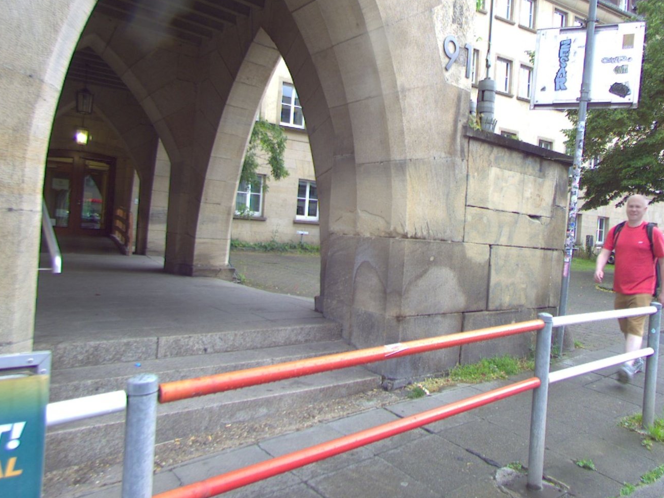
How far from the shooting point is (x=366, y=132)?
4.25 m

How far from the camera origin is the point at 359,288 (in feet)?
14.6

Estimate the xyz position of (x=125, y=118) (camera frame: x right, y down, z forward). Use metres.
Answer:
(-4.69, -2.88, 11.80)

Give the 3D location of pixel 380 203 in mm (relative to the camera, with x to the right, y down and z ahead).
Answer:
(415, -372, 4235)

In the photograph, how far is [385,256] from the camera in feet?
13.6

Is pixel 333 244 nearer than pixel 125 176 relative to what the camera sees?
Yes

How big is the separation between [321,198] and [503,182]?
1843 millimetres

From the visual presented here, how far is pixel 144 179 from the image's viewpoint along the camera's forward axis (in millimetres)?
12032

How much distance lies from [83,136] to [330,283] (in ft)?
37.3

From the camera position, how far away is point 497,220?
4.82m

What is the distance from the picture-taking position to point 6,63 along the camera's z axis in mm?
2421

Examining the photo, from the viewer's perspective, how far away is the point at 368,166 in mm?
4317

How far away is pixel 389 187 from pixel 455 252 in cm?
87

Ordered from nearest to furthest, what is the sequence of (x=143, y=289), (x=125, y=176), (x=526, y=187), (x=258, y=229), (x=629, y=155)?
(x=526, y=187), (x=143, y=289), (x=125, y=176), (x=629, y=155), (x=258, y=229)

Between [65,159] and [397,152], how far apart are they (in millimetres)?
17289

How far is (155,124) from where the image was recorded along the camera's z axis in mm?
8319

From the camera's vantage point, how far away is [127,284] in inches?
247

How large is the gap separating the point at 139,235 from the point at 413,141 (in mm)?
9533

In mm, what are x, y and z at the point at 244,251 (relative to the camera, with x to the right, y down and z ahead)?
(-3182, 65, 18887)

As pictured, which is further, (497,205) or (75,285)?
(75,285)

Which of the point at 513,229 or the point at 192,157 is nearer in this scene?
the point at 513,229

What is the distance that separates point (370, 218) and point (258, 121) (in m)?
4.76

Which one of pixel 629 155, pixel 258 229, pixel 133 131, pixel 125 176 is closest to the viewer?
pixel 133 131
